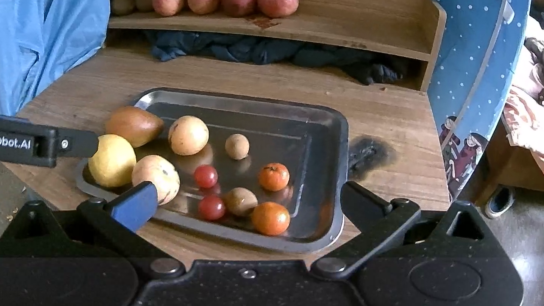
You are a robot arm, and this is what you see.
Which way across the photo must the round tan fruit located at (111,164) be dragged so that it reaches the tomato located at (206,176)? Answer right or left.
right
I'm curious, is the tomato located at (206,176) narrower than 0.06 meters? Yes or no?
yes
